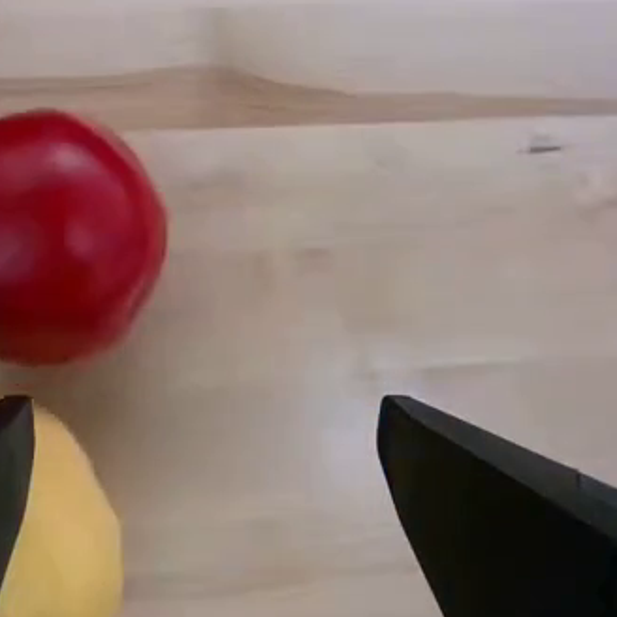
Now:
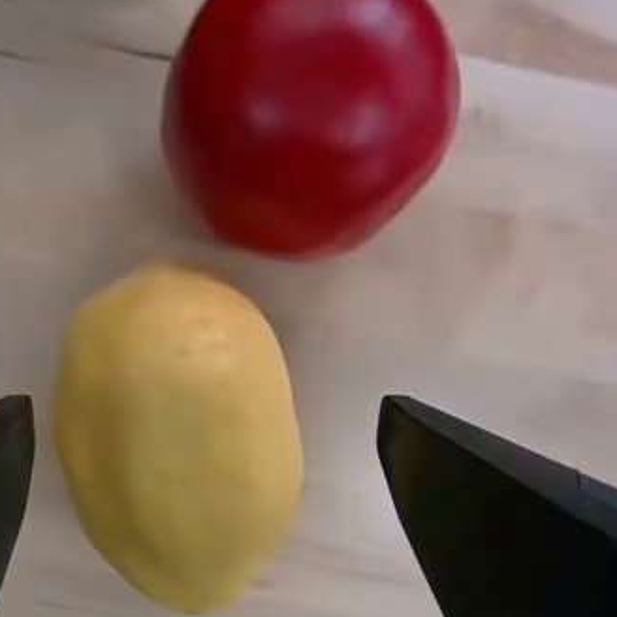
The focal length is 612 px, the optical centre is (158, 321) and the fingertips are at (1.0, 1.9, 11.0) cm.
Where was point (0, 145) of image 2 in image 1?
out of view
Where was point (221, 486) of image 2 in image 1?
[42, 584]
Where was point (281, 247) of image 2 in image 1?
[56, 357]
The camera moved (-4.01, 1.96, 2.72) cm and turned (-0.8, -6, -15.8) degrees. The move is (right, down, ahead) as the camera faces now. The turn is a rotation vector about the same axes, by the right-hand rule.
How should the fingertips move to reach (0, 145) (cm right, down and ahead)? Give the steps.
Same point in image 1: out of view, so can't triangulate
Depth ≈ 18.2 cm
Right of the camera = (x − centre x) × depth ÷ focal length = (0 − 158) × 18.2 ÷ 612 = -4.7 cm
Down from the camera = (y − centre y) × depth ÷ focal length = (145 − 321) × 18.2 ÷ 612 = -5.2 cm
Offset = (right, down, depth) − fingertips = (-4.7, -5.2, 18.2) − (1.0, 1.9, 11.0) = (-5.7, -7.1, 7.2) cm
If I closed now, would that point be between the fingertips? no
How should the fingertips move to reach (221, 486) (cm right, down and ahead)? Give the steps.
Same point in image 1: (42, 584)
Lens distortion: small
Corrected for the turn = (42, 584) rotated by (0.8, 6, 15.8) degrees = (43, 537)
Disparity in x = 43 − 221 = -178 px
Pixels from centre = 43 − 158 = -115 px
Depth = (focal length × move right − pixels from centre × move ahead) ÷ disparity = (612 × (-4.01) − (-115) × 2.72) ÷ (-178) = (-2454.12 − (-312.8)) ÷ (-178) = -2141.32 ÷ (-178) = 12.0 cm
Right of the camera = (x − centre x) × depth ÷ focal length = (221 − 158) × 12.0 ÷ 612 = 1.2 cm
Down from the camera = (y − centre y) × depth ÷ focal length = (486 − 321) × 12.0 ÷ 612 = 3.2 cm
Offset = (right, down, depth) − fingertips = (1.2, 3.2, 12.0) − (1.0, 1.9, 11.0) = (0.2, 1.3, 1.0) cm
If I closed now, would that point be between the fingertips? maybe
